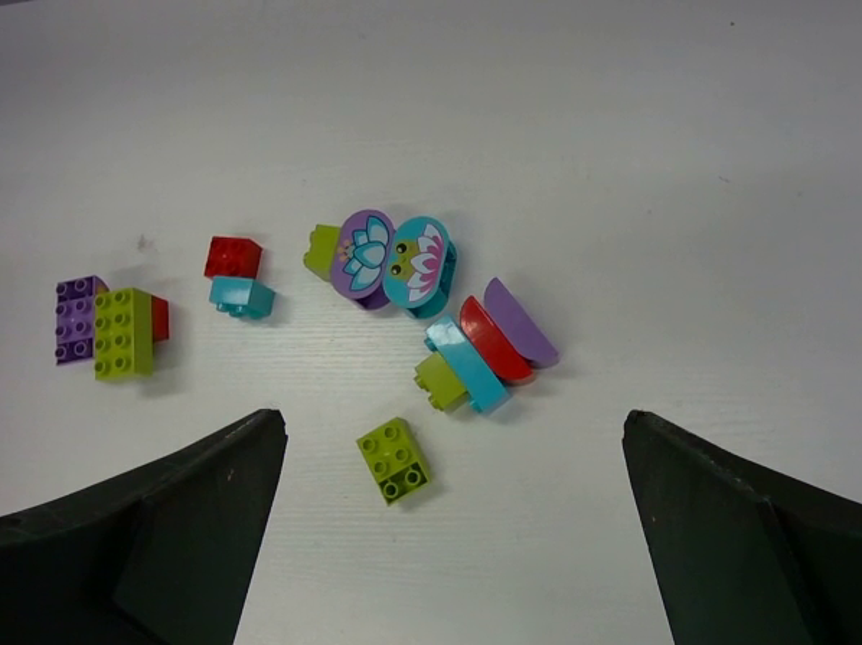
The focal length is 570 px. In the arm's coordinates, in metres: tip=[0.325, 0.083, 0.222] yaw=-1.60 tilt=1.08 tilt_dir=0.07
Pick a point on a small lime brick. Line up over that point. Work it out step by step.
Small lime brick: pixel (395, 461)
Where the gripper would land: (520, 449)
Offset right in the picture: about -0.076 m
Offset up in the picture: about -0.007 m
Picture right, in the arm's axes = (cos(yaw), sin(yaw)) = (cos(-1.60), sin(-1.60)) = (-0.029, -1.000)
Picture up, in the arm's axes = (-sin(yaw), cos(yaw)) = (1.000, -0.029)
Move = offset right * picture right + offset up * picture up = -0.076 * (-0.029, -1.000) + (-0.007) * (1.000, -0.029) = (-0.005, 0.076) m
Goal = tip + move = (0.325, 0.083) + (-0.005, 0.076) = (0.320, 0.159) m
Length of the move = sqrt((-0.005)^2 + 0.076^2) = 0.076 m
Lined up already (within 0.02 m)? 0.076 >= 0.02, so no
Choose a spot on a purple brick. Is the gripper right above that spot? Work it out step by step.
Purple brick: pixel (85, 287)
Where the gripper would land: (520, 449)
Offset right in the picture: about -0.302 m
Offset up in the picture: about 0.115 m
Picture right, in the arm's axes = (cos(yaw), sin(yaw)) = (cos(-1.60), sin(-1.60)) = (-0.029, -1.000)
Picture up, in the arm's axes = (-sin(yaw), cos(yaw)) = (1.000, -0.029)
Move = offset right * picture right + offset up * picture up = -0.302 * (-0.029, -1.000) + 0.115 * (1.000, -0.029) = (0.124, 0.299) m
Goal = tip + move = (0.325, 0.083) + (0.124, 0.299) = (0.449, 0.382) m
Length of the move = sqrt(0.124^2 + 0.299^2) = 0.324 m
Lined up (within 0.02 m)? 0.324 >= 0.02, so no
